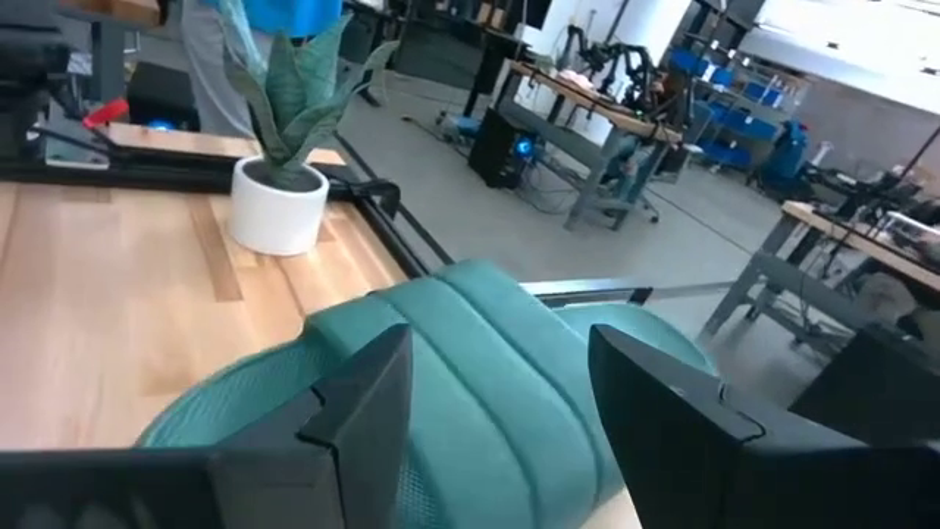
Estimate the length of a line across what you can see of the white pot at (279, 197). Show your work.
True size ~ 9.2 cm
Opposite edges: (231, 199), (322, 216)
Apparent size = sqrt((322 - 231)**2 + (216 - 199)**2) = 93 px
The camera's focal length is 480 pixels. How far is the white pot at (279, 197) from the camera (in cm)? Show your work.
Depth = focal length * true size / apparent size = 480 * 9.2 / 93 = 47.5 cm
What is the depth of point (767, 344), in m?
2.87
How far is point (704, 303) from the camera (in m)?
3.11
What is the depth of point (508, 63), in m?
4.01
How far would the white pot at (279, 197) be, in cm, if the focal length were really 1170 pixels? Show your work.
Depth = focal length * true size / apparent size = 1170 * 9.2 / 93 = 115.7 cm
